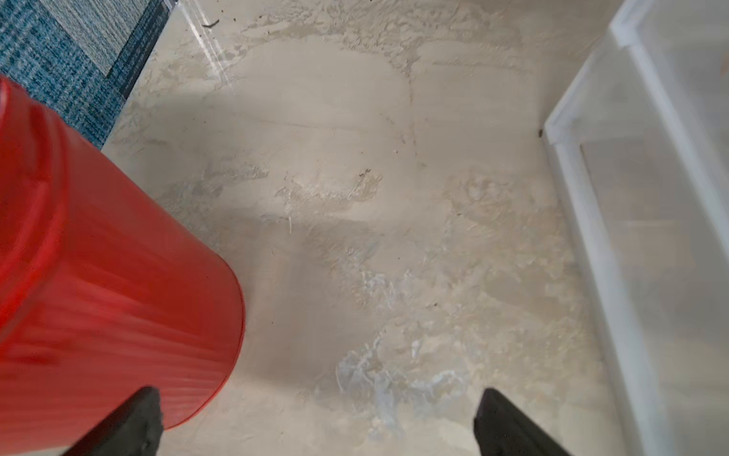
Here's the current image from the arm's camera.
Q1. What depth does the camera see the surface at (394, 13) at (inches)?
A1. about 11.6 inches

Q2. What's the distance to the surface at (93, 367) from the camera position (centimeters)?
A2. about 8.9 centimeters

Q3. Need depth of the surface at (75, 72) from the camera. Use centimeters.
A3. about 27.1 centimeters

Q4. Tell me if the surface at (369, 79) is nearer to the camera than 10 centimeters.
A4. no

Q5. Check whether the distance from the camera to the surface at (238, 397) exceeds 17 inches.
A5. no

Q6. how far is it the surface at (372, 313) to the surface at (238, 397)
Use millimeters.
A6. about 89 millimeters

